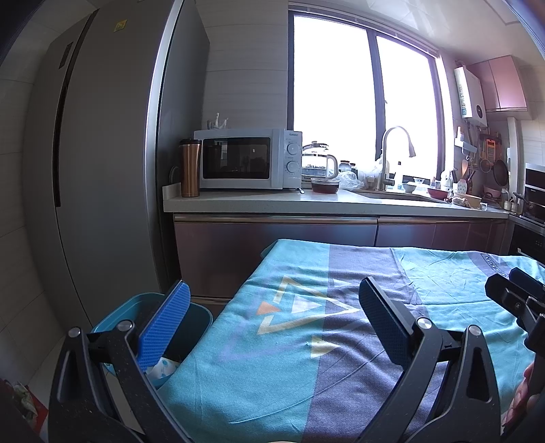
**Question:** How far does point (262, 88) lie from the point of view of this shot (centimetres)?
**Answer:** Depth: 107.0 centimetres.

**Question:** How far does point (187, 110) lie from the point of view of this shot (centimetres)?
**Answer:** Depth: 81.3 centimetres.

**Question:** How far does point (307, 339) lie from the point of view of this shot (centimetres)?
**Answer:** Depth: 21.9 centimetres.

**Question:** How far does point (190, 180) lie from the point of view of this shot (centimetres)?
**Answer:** Depth: 68.7 centimetres.

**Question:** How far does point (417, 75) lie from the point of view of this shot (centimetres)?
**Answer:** Depth: 117.9 centimetres.

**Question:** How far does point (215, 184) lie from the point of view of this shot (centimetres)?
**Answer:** Depth: 83.3 centimetres.

